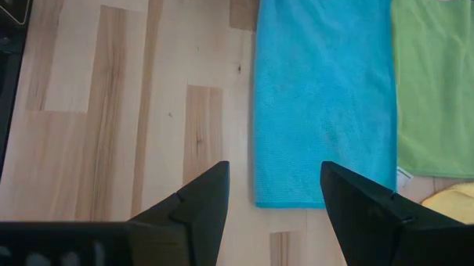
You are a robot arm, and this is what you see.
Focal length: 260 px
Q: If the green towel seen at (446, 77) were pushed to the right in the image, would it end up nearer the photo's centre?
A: no
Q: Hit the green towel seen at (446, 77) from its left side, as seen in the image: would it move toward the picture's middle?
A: no
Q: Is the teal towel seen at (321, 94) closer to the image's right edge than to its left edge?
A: yes
